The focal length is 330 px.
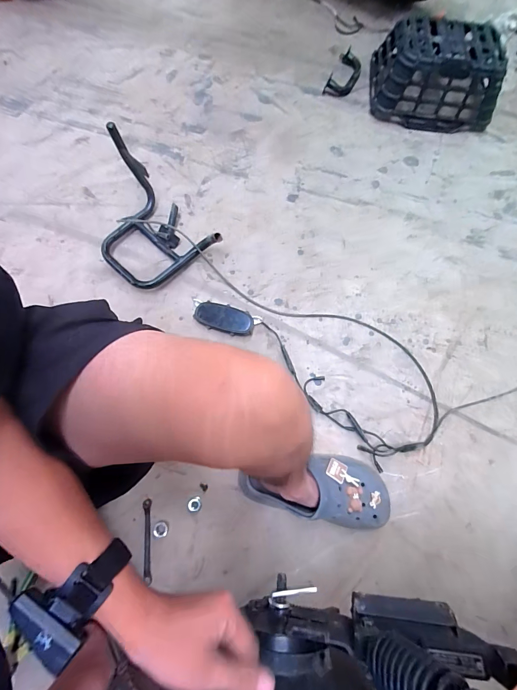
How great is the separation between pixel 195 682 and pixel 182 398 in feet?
0.759

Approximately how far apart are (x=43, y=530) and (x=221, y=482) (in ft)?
1.255

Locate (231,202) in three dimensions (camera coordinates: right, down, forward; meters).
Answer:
(-0.064, -0.341, 0.786)

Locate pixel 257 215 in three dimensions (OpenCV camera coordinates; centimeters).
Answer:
(-0.3, -31.0, 78.4)

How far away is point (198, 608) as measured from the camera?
0.288 meters

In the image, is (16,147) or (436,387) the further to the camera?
(16,147)

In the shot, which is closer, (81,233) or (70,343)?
(70,343)

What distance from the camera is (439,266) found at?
763mm

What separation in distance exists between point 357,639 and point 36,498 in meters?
0.341

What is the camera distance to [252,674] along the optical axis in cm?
27.1

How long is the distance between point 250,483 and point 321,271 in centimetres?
47.8

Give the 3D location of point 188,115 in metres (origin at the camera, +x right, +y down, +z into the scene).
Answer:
(-0.177, -0.578, 0.830)

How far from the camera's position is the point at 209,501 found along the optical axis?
0.622 metres

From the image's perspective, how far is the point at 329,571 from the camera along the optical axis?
0.591 meters

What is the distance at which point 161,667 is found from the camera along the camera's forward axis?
0.264 metres

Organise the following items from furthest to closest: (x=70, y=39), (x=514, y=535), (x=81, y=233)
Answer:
(x=70, y=39), (x=81, y=233), (x=514, y=535)

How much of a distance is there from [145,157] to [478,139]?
86.2 centimetres

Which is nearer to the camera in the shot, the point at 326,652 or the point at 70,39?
the point at 326,652

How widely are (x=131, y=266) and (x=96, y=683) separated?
71.5 centimetres

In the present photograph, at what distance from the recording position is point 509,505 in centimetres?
62.6

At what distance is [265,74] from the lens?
878 mm

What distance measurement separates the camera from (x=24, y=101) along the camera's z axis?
2.718 ft

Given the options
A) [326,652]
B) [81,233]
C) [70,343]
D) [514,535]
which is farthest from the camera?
[81,233]
